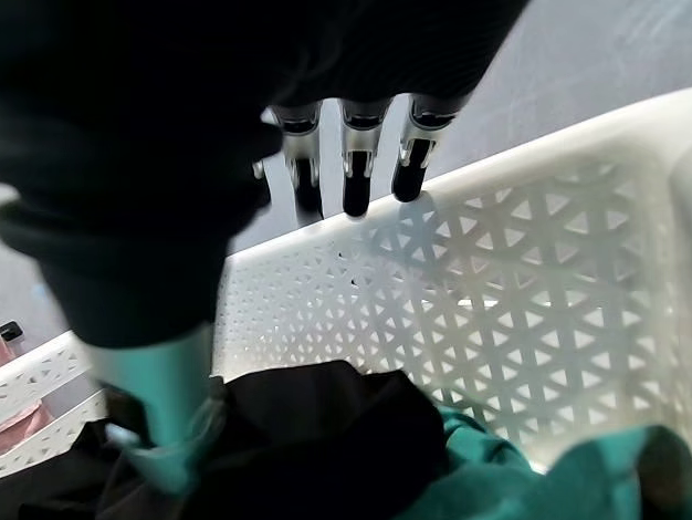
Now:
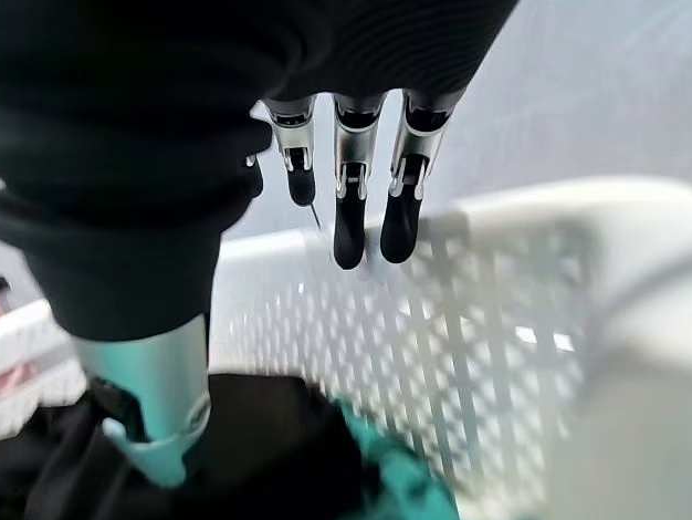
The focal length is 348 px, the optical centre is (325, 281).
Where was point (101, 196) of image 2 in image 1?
on the gripper
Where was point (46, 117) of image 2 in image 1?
on the gripper
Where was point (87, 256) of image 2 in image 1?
on the gripper
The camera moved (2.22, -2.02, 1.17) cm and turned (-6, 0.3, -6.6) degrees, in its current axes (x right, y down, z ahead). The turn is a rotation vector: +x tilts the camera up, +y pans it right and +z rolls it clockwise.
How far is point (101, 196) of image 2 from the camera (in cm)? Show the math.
Match in image 1: it moves with the camera, so can't triangulate
Estimated depth ~ 5.6 cm
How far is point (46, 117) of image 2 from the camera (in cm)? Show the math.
Match in image 1: it moves with the camera, so can't triangulate
Estimated depth ~ 4.8 cm
